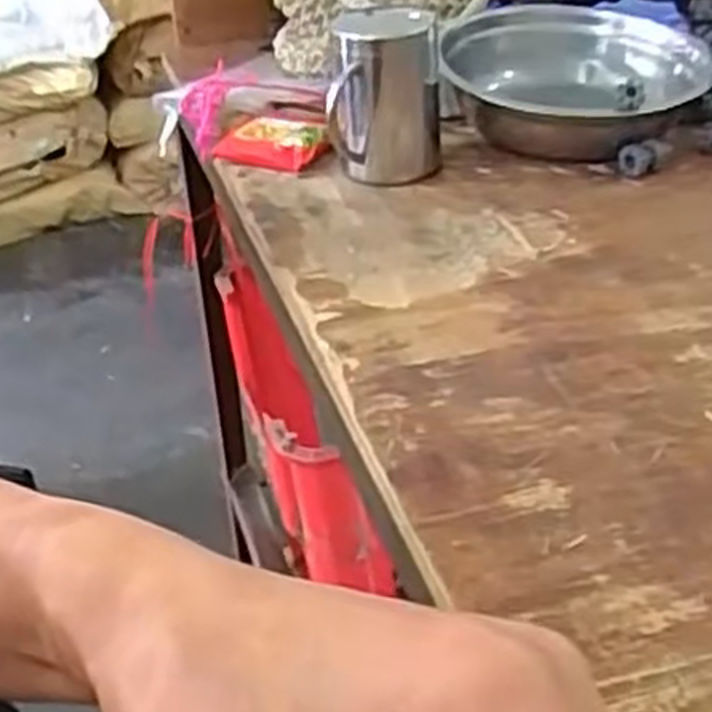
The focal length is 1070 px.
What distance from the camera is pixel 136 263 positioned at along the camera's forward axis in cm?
255.8

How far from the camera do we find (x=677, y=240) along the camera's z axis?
2.412 ft

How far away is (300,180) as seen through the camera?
856mm

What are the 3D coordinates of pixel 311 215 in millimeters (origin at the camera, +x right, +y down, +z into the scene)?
(-34, -107, 800)

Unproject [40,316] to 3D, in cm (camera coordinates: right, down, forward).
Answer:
(-75.7, -10.0, 253.2)

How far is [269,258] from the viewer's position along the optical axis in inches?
29.99

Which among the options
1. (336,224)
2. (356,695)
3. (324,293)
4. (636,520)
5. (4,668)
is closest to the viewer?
(356,695)

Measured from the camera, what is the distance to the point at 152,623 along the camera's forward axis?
0.201 meters

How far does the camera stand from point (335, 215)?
79.7 centimetres

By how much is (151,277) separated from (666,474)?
214.5 cm

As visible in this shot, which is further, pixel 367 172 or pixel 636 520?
pixel 367 172

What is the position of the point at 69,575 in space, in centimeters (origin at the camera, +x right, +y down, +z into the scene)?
(-6.0, 4.5, 22.5)

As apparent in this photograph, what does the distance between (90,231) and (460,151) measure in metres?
2.088

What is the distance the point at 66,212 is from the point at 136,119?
313 millimetres

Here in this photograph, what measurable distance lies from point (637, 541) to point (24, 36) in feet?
8.307

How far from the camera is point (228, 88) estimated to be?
37.86 inches

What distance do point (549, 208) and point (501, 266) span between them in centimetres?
9.7

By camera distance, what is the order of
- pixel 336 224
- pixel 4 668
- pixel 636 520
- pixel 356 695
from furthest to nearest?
pixel 336 224, pixel 636 520, pixel 4 668, pixel 356 695

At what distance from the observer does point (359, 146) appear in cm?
87.1

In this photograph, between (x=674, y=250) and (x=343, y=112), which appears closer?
(x=674, y=250)

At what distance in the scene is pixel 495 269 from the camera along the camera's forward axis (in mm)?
713

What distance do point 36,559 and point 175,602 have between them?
47 mm
